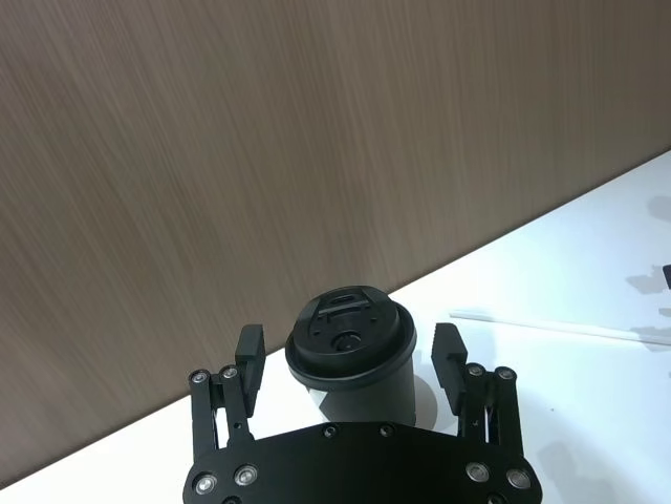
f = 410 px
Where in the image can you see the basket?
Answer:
I don't see any basket in this image.
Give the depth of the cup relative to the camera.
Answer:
9.7 in.
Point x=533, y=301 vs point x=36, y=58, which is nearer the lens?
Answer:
Point x=36, y=58.
